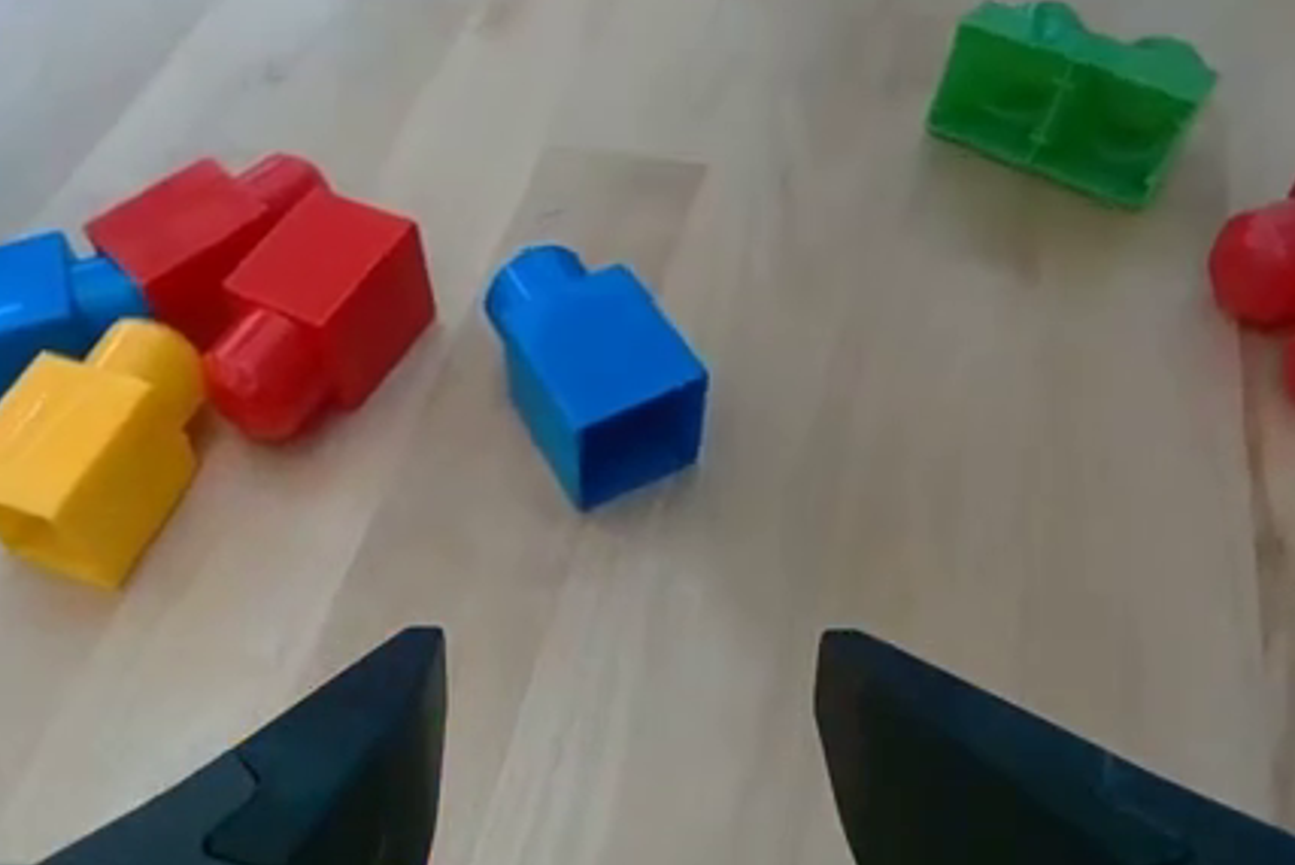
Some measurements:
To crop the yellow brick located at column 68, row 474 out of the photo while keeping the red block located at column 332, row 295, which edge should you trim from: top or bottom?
Bottom
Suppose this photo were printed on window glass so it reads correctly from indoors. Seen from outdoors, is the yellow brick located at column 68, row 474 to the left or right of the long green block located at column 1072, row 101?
Right
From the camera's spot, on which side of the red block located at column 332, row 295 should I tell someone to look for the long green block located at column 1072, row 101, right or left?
Right
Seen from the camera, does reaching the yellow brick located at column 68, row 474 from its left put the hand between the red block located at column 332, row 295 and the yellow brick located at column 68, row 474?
No
